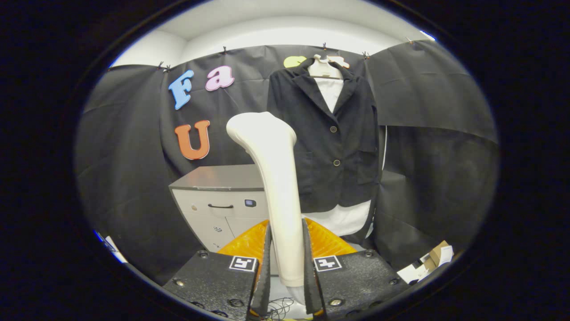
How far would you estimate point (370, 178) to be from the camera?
1.604 ft

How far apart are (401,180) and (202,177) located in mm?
1239

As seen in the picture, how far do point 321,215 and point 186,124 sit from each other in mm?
1025

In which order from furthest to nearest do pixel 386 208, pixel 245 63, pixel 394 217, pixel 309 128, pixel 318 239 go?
pixel 386 208, pixel 394 217, pixel 245 63, pixel 309 128, pixel 318 239

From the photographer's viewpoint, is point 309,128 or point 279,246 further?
point 309,128

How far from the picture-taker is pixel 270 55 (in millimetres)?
722

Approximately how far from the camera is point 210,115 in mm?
788

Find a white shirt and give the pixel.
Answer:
(331, 91)

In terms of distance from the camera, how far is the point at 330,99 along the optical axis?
44.2 centimetres

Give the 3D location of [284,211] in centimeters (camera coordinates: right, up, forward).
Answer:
(-0.4, -5.0, 12.0)

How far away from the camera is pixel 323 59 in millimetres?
418

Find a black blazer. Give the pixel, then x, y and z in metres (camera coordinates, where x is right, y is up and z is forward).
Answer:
(334,137), at (0.147, 0.091, 0.446)

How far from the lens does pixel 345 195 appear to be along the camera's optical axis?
481mm

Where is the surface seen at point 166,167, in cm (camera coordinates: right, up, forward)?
(-93.5, -4.4, 79.1)

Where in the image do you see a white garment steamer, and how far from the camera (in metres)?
(272,178), 0.135 metres

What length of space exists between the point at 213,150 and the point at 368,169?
88.9 centimetres

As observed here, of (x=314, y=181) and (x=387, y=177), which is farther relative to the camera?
(x=387, y=177)

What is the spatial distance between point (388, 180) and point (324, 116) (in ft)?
2.968

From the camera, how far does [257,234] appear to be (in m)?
0.105

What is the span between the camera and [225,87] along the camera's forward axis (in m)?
0.749
